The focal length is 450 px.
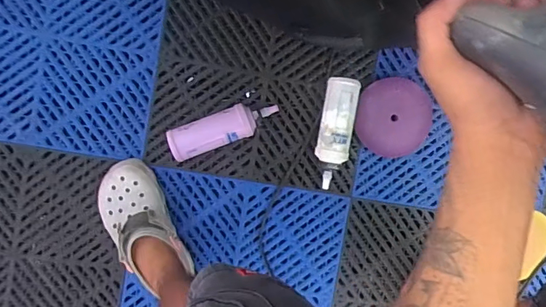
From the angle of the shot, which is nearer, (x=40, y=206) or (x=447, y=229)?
(x=447, y=229)

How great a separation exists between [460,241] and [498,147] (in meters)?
0.06

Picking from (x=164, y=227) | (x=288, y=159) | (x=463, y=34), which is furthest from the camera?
(x=288, y=159)

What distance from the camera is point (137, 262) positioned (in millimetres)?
788

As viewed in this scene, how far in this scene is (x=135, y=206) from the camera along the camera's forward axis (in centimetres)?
78.5

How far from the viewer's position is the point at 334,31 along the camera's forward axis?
0.49 m

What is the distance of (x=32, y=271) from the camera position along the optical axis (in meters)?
0.82

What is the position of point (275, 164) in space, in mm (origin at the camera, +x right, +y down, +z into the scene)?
(4, 20, 856)

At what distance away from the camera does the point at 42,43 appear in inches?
31.13

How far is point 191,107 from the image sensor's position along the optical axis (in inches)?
32.76

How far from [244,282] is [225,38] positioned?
0.53 meters

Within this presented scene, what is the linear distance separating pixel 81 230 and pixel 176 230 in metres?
0.18

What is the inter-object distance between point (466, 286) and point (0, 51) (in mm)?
811

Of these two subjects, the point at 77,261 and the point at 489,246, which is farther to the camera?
the point at 77,261

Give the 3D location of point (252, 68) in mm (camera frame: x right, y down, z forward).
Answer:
(-37, -158, 839)

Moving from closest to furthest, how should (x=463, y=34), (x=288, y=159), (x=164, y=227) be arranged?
(x=463, y=34)
(x=164, y=227)
(x=288, y=159)

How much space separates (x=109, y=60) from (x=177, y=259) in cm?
37.4

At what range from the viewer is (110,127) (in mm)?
818

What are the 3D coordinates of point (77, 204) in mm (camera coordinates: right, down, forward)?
(-360, 94, 835)

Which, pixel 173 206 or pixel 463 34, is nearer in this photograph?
pixel 463 34

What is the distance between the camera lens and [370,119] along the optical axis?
87.2cm

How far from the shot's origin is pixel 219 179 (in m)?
0.85

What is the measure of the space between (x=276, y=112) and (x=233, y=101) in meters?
0.09
